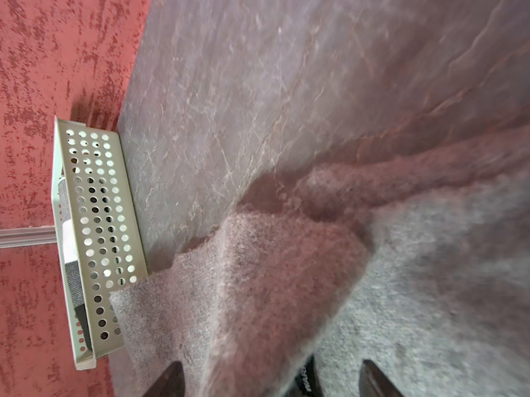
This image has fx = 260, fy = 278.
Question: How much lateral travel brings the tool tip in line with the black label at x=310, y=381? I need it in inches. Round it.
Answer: Right 1 inch.

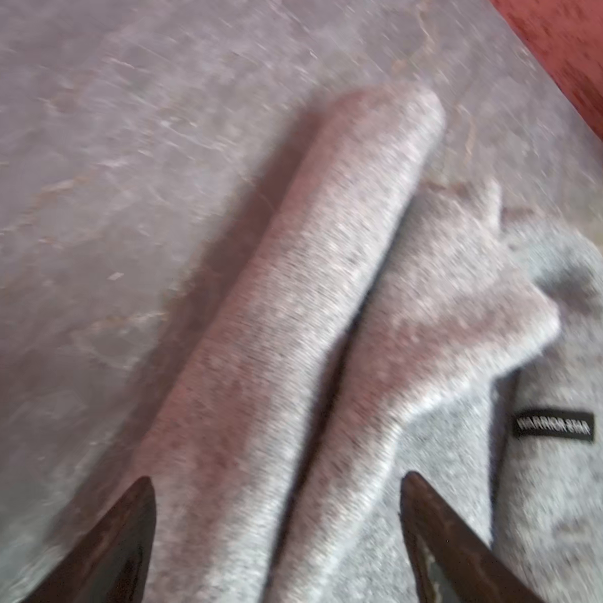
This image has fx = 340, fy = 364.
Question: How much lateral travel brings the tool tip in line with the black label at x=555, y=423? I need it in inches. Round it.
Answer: Right 7 inches.

